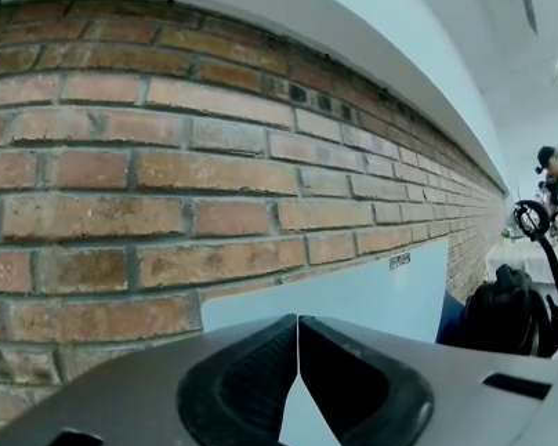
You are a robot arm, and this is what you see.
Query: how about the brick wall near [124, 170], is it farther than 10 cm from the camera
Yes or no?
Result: yes
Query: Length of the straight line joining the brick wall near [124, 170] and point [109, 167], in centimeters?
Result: about 1.9 cm
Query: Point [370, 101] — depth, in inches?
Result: about 18.6 in
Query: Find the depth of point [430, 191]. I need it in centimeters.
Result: about 60.2 cm
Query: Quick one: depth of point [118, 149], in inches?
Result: about 8.4 in
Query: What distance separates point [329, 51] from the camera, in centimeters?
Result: about 36.3 cm
